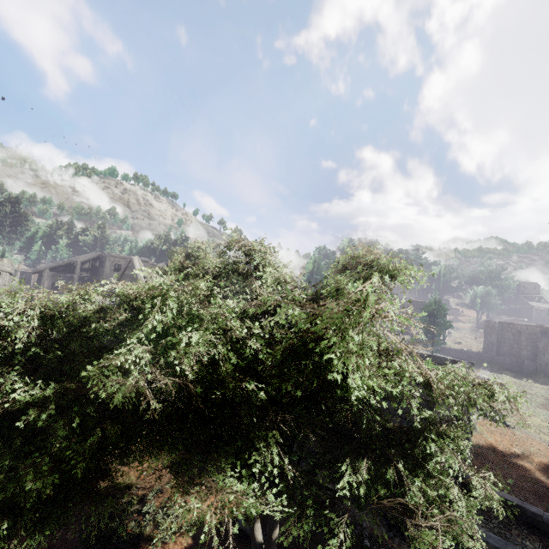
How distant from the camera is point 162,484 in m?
10.2

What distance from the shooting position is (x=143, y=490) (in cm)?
991

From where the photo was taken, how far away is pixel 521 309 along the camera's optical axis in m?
73.1

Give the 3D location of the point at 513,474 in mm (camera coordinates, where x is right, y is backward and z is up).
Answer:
(11396, -13094, -9554)

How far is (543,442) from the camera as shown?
17141 mm

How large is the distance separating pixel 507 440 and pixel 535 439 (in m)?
2.93

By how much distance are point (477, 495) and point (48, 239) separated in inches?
3781

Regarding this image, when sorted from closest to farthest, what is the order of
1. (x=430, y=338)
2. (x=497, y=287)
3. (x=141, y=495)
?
1. (x=141, y=495)
2. (x=430, y=338)
3. (x=497, y=287)

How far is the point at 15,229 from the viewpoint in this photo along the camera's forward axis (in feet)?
222

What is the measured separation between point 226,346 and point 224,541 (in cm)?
732

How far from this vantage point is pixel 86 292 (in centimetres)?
669

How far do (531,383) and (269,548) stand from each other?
37.2m

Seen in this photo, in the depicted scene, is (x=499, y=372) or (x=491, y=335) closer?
(x=499, y=372)

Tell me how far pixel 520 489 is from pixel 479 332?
155 feet

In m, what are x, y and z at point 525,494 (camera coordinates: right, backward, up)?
(10.66, -11.66, -9.35)

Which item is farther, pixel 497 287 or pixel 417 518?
pixel 497 287

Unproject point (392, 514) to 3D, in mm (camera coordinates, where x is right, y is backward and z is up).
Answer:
(1814, -4223, -3688)

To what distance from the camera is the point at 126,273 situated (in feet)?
75.6

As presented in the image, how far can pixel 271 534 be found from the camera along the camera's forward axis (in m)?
6.01

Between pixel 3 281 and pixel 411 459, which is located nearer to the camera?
pixel 411 459

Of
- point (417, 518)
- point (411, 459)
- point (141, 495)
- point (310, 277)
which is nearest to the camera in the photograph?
point (417, 518)

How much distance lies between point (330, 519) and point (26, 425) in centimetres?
899

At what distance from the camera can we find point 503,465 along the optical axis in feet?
45.0
